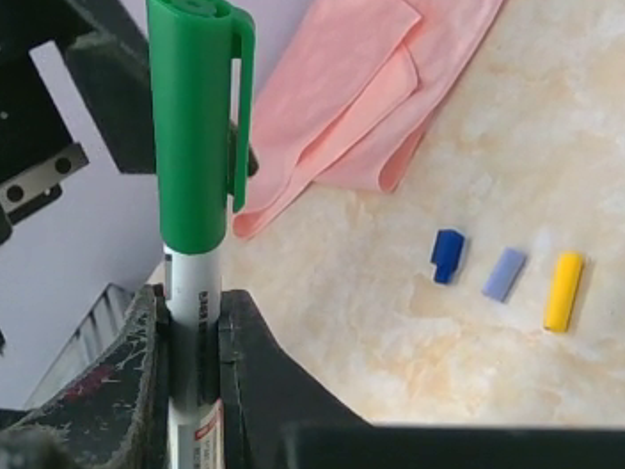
- How far does the camera sit from the green pen at (192, 391)?
- 91 millimetres.
- How far does the camera sit from the spot at (256, 413)?
- 84 millimetres.
- How far does the camera sit from the spot at (421, 276)?
- 466 millimetres.
- How far does the camera sit from the spot at (59, 247)?
- 758 millimetres.
